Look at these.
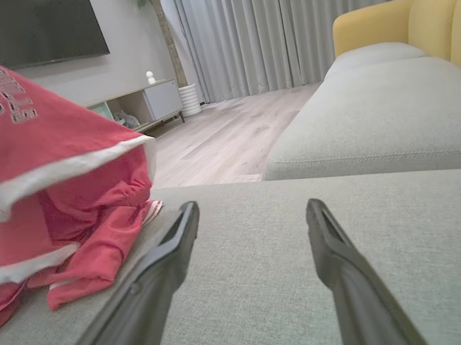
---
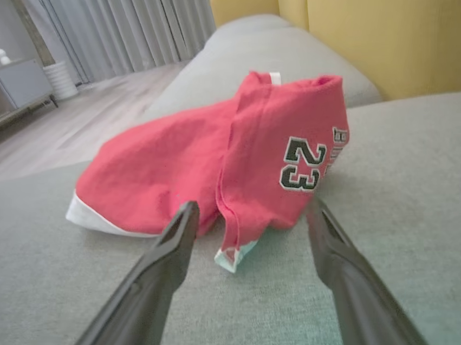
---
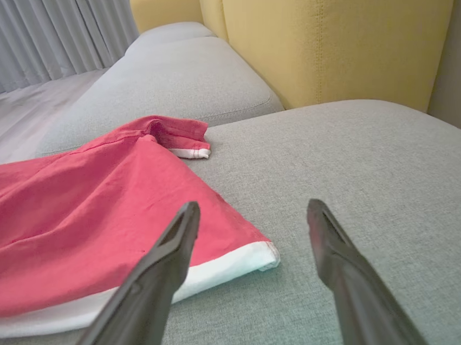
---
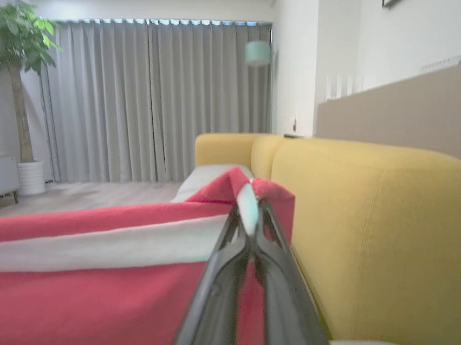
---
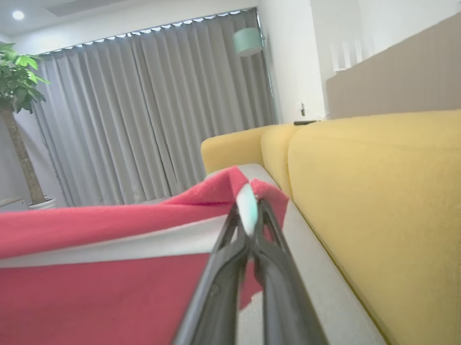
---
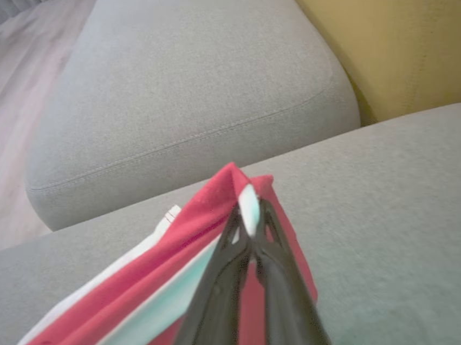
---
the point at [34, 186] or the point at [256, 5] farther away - the point at [256, 5]
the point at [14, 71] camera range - 5.9 feet
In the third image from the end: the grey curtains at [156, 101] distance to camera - 11.5 feet
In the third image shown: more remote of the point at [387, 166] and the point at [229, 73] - the point at [229, 73]
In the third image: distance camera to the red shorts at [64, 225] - 0.7 feet
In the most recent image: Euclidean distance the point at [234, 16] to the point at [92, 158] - 1.1 feet
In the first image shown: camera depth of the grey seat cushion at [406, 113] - 1.8 feet
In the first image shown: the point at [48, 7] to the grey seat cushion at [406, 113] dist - 8.6 feet
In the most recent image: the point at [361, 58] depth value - 1.3 feet
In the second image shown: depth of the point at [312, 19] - 4.0 feet
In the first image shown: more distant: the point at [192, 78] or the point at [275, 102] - the point at [192, 78]
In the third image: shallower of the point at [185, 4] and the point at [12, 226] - the point at [12, 226]
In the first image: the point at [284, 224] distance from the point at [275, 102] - 9.0 feet
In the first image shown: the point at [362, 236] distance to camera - 0.8 feet
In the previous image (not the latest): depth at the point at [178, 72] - 10.8 feet
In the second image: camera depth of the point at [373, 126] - 1.0 feet
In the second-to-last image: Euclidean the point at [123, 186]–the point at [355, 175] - 11.1 feet
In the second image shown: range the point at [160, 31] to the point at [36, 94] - 5.1 feet
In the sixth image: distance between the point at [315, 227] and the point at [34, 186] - 1.5 feet
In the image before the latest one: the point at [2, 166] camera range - 9.1 feet
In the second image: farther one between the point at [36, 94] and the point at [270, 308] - the point at [36, 94]
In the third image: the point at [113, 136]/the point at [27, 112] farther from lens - the point at [27, 112]
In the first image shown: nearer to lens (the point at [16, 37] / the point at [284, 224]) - the point at [284, 224]
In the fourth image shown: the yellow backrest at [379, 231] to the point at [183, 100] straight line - 10.9 feet
